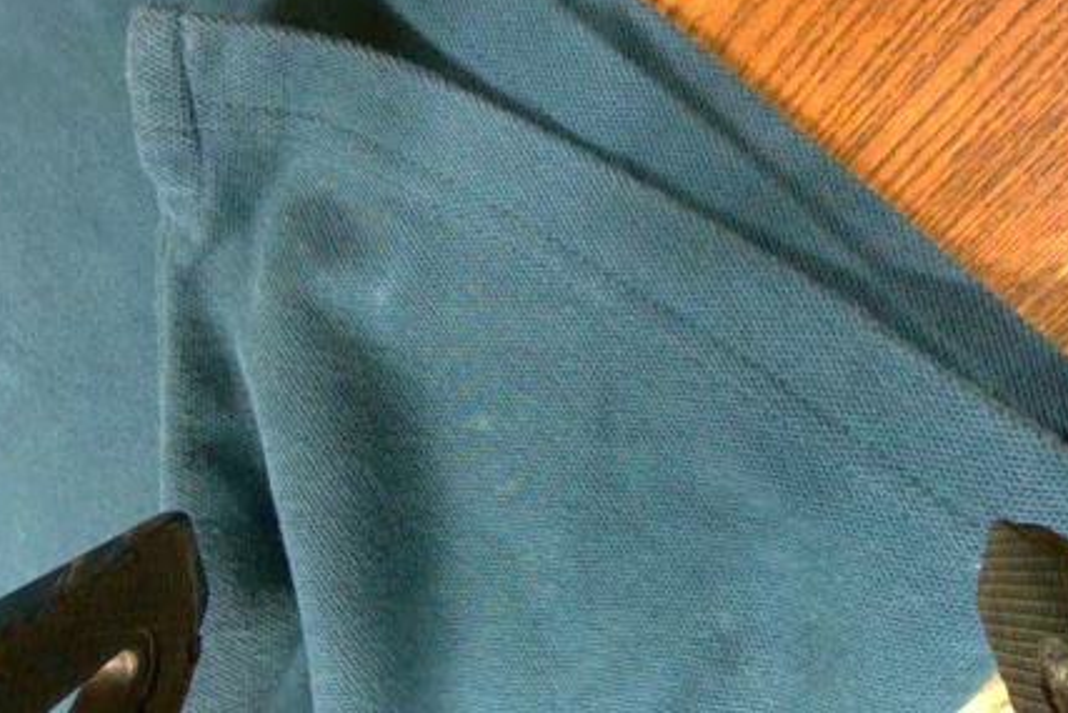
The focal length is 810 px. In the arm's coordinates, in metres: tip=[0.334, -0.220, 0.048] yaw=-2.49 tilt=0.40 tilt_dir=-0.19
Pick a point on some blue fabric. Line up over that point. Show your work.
Blue fabric: at (604, 421)
Where the gripper would land: (695, 411)
Gap right in the picture ≈ -0.018 m
Gap up in the picture ≈ -0.004 m
Picture right, in the arm's axes = (cos(yaw), sin(yaw)) = (cos(-2.49), sin(-2.49)) = (-0.795, -0.606)
Picture up, in the arm's axes = (-sin(yaw), cos(yaw)) = (0.606, -0.795)
Move = gap right · picture right + gap up · picture up = -0.018 · (-0.795, -0.606) + (-0.004) · (0.606, -0.795) = (0.012, 0.014) m
Target = tip + move = (0.334, -0.220) + (0.012, 0.014) = (0.346, -0.206) m
Length of the move = √(0.012² + 0.014²) = 0.018 m
Lined up before moving (within 0.02 m)? 0.018 < 0.02, so yes
